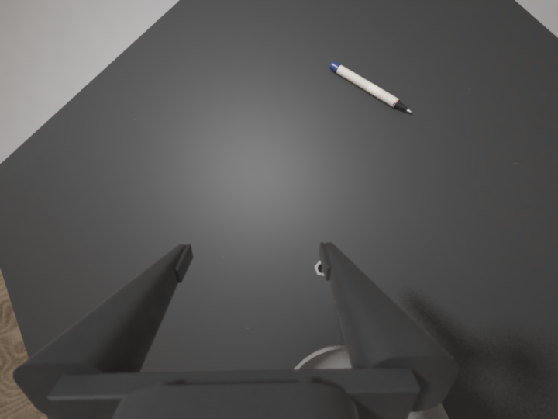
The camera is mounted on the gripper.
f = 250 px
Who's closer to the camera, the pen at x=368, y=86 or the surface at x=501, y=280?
The surface at x=501, y=280, I think.

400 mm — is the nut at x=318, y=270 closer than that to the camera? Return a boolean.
true

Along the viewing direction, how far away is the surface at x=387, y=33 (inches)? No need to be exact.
Somewhere near 12 in.

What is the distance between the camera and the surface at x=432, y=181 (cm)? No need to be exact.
Around 27 cm.

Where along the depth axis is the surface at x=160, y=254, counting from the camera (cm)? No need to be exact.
35 cm from the camera.

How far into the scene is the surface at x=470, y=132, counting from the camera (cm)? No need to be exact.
Close to 27 cm.

